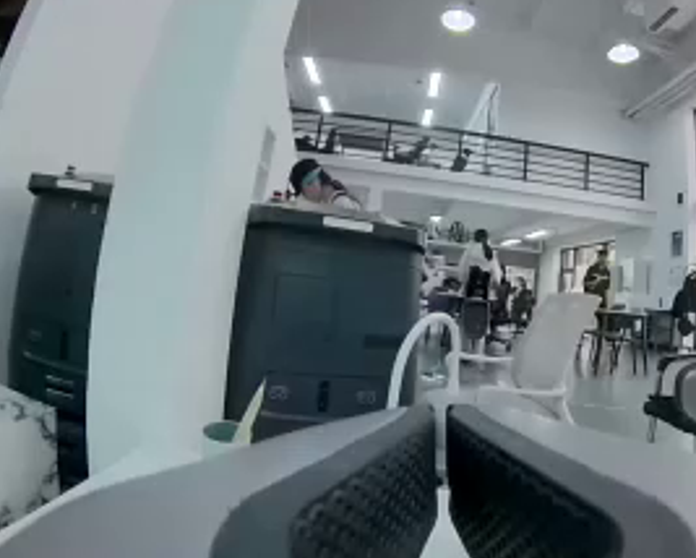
**Question:** is the surface at column 645, row 222 more distant from the lens than the cup near column 225, row 431
Return JSON.
**Answer:** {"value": true}

**Question:** which one closer to camera, the surface at column 689, row 61 or the surface at column 290, row 358? Return JSON.
**Answer:** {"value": "surface at column 290, row 358"}

**Question:** Report the point-to-point distance between the cup near column 225, row 431 and the surface at column 645, row 222. [metres] Return JSON.
**Answer:** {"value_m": 6.82}

**Question:** Is the surface at column 428, row 76 more than 8.9 m from where the picture was taken? Return JSON.
**Answer:** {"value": false}

